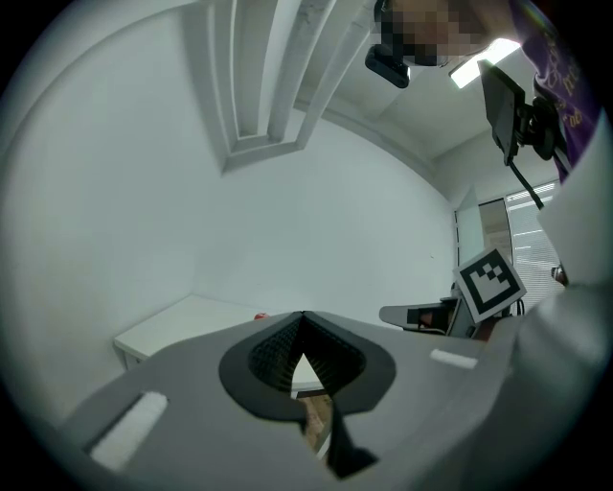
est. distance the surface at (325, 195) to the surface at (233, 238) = 72 cm
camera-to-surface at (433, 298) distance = 137 cm
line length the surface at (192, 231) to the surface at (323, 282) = 86 cm
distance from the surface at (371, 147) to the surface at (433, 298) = 193 cm
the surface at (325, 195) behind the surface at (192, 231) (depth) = 41 cm
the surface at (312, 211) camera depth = 102 cm
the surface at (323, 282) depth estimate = 97 cm
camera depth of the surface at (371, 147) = 133 cm
